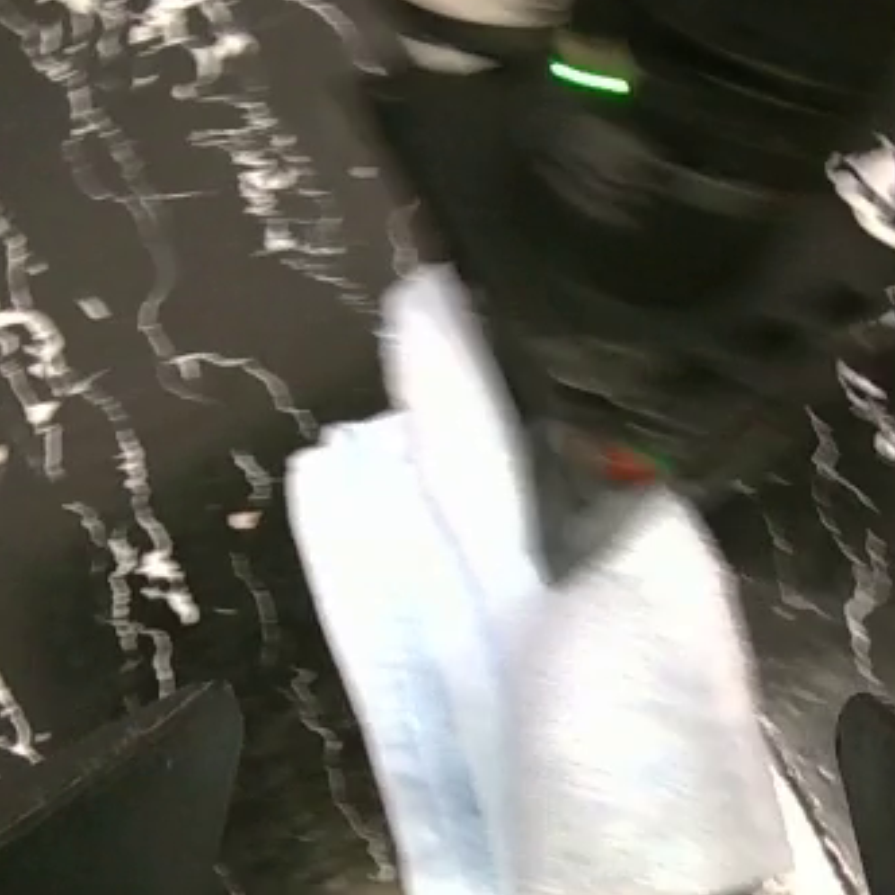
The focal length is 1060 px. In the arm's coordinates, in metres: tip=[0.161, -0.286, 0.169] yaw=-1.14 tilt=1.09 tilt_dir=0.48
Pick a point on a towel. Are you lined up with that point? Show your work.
Towel: pixel (562, 731)
Where the gripper would land if it went straight down: (586, 777)
Gap right in the picture: about -0.006 m
Gap up in the picture: about 0.011 m
Picture right, in the arm's axes = (cos(yaw), sin(yaw)) = (cos(-1.14), sin(-1.14)) = (0.418, -0.909)
Picture up, in the arm's axes = (-sin(yaw), cos(yaw)) = (0.909, 0.418)
Move = gap right * picture right + gap up * picture up = -0.006 * (0.418, -0.909) + 0.011 * (0.909, 0.418) = (0.007, 0.010) m
Goal = tip + move = (0.161, -0.286) + (0.007, 0.010) = (0.168, -0.276) m
Distance to move = sqrt(0.007^2 + 0.010^2) = 0.012 m
Lined up (within 0.02 m)? 0.012 < 0.02, so yes
